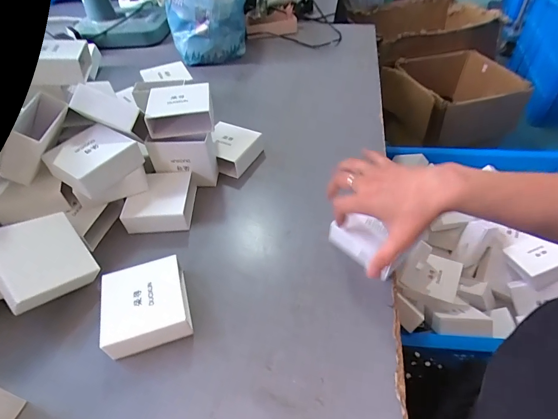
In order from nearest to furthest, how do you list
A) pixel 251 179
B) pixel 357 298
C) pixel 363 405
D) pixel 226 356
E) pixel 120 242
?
pixel 363 405
pixel 226 356
pixel 357 298
pixel 120 242
pixel 251 179

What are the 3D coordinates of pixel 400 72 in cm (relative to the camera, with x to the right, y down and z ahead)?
(58.8, -66.4, 165.8)

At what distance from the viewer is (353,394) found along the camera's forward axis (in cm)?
34.8

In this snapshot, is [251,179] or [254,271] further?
[251,179]

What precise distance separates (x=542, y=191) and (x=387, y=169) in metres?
0.146

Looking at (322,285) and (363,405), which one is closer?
(363,405)

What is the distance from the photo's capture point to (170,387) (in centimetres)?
36.0

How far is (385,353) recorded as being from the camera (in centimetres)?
37.5

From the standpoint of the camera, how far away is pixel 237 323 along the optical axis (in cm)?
40.6

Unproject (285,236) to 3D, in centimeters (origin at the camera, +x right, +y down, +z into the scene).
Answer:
(0.9, 3.9, 49.7)

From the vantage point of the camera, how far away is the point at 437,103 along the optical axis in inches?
57.77

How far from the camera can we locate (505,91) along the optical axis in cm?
149.1

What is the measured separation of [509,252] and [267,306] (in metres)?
0.588

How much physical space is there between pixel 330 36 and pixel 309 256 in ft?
2.508

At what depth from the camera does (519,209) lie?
0.338 meters

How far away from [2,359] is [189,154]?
1.094 ft

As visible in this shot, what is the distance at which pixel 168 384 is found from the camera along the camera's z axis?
36.2cm

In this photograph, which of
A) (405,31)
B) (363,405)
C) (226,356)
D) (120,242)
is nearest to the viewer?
(363,405)

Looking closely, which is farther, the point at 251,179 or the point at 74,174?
the point at 251,179

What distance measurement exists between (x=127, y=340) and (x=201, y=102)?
0.333m

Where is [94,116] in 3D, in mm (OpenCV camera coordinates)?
(-255, -129, 472)

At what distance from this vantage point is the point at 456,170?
13.69 inches

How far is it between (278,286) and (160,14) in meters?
1.023
